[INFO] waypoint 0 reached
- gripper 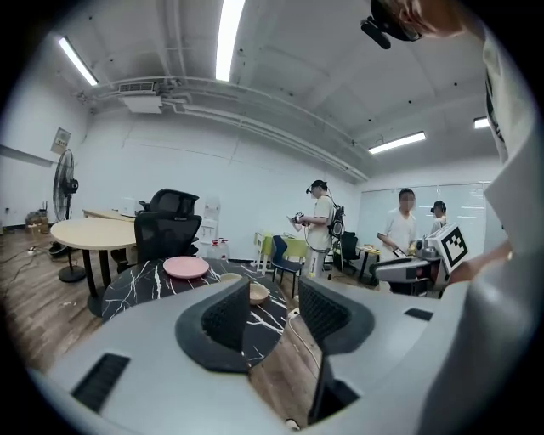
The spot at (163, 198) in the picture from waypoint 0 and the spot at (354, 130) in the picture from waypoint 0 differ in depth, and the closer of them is the spot at (163, 198) in the picture from waypoint 0.
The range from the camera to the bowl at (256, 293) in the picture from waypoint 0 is 1.7 feet.
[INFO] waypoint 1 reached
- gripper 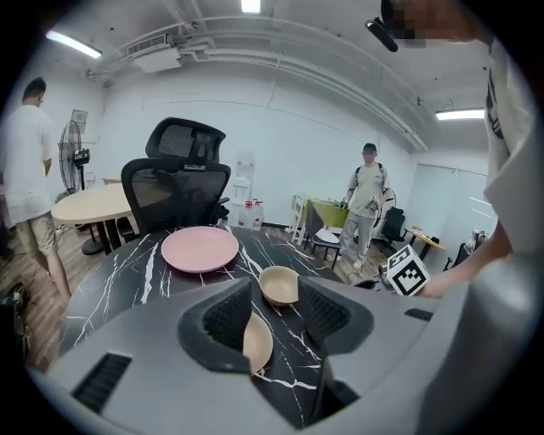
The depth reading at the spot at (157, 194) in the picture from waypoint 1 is 1.3 feet.
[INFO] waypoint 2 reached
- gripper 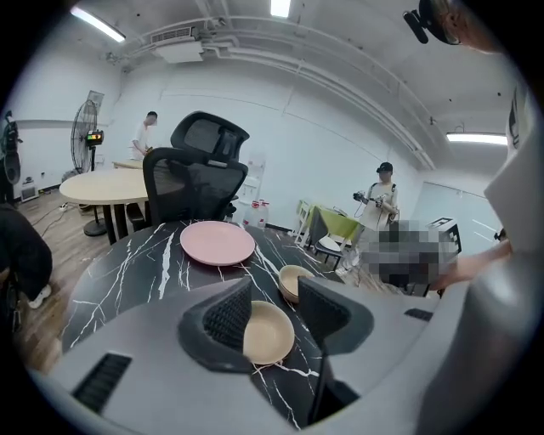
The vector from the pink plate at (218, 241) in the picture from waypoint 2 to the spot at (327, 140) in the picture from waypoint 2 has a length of 8.2 feet.
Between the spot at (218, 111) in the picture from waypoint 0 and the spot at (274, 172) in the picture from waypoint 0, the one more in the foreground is the spot at (218, 111) in the picture from waypoint 0.
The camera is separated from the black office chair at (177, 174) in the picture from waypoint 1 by 1.4 feet.
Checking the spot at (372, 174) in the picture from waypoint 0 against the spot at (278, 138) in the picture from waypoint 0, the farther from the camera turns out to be the spot at (372, 174) in the picture from waypoint 0.
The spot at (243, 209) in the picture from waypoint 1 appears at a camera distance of 6.1 feet.
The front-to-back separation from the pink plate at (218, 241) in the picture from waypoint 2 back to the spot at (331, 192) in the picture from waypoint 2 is 6.3 feet.
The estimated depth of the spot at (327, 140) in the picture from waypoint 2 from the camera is 6.7 feet.
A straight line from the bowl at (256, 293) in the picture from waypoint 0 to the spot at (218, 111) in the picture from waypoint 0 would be 9.0 feet long.
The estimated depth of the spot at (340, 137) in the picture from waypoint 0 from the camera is 9.2 feet.
